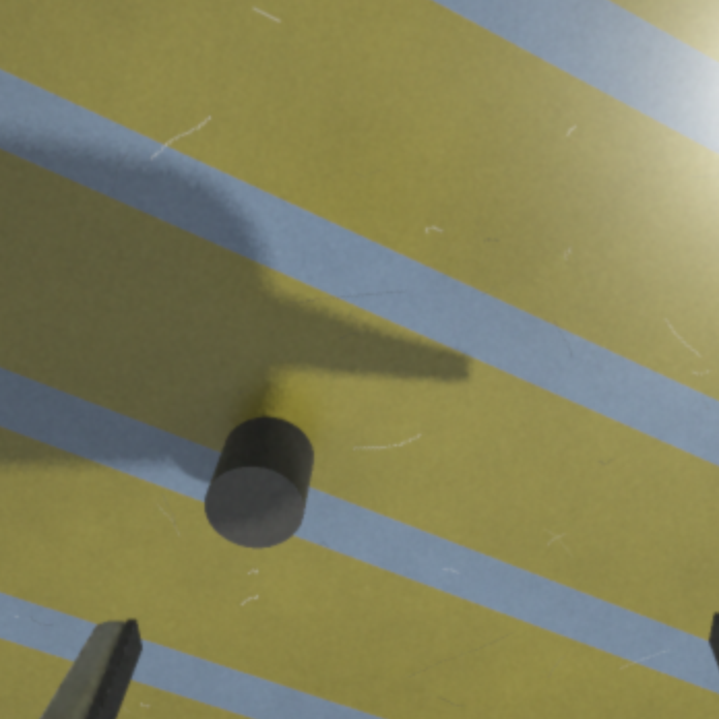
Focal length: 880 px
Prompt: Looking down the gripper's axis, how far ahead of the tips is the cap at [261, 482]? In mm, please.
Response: 44

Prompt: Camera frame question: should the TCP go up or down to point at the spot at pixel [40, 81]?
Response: up

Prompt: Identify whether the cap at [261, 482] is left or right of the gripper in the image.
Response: left

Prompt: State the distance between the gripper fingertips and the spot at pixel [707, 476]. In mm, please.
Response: 89

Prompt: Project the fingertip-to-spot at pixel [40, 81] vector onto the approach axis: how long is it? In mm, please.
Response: 64

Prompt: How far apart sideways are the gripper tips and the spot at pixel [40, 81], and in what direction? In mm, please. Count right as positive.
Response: -65

